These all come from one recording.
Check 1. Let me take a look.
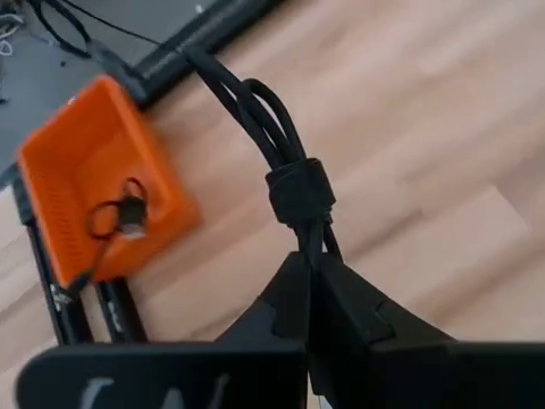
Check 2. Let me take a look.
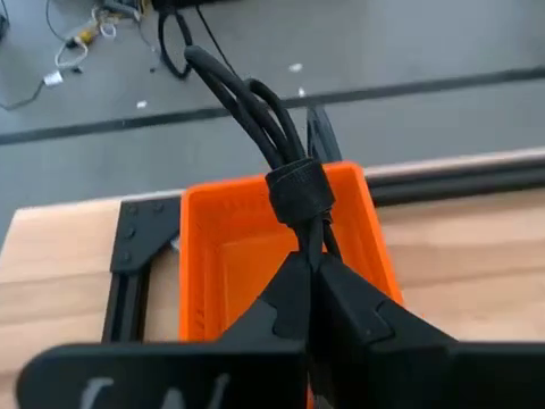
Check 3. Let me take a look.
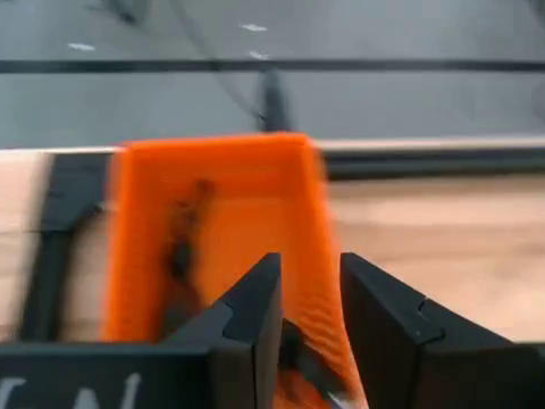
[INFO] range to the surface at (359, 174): 29 centimeters.
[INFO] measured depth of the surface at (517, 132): 146 centimeters.
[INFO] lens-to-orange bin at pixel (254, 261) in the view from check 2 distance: 26 centimeters.
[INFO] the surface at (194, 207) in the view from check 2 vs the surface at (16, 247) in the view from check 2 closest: The surface at (194, 207) in the view from check 2.
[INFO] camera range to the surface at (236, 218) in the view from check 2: 25 centimeters.
